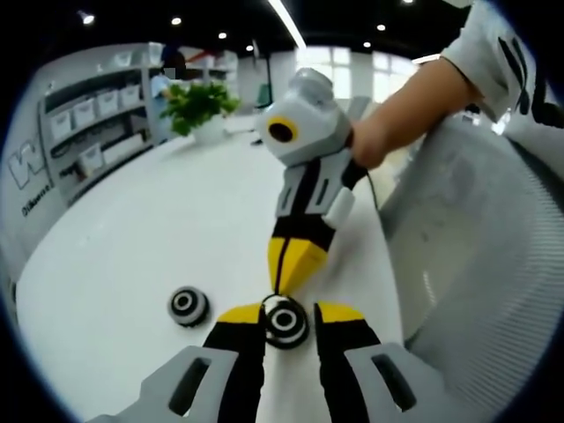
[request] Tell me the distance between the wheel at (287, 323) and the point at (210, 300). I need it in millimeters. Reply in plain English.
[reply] Around 86 mm.
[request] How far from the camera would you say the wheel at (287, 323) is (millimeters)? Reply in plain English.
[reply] It's roughly 130 mm from the lens.
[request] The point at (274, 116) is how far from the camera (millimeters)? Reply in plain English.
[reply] 139 mm.
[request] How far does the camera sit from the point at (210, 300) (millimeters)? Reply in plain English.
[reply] 165 mm or so.
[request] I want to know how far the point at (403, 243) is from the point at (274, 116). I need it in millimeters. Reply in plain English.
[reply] Roughly 222 mm in a straight line.
